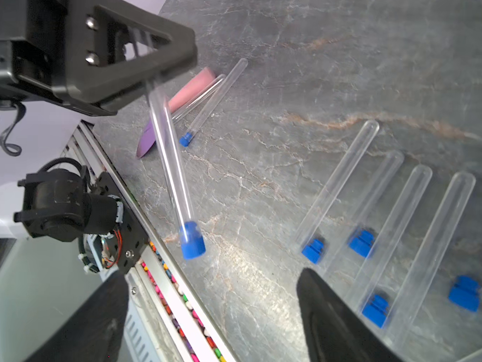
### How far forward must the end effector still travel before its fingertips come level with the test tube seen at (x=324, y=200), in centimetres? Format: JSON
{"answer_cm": 14.5}

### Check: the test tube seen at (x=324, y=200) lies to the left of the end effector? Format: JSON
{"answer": false}

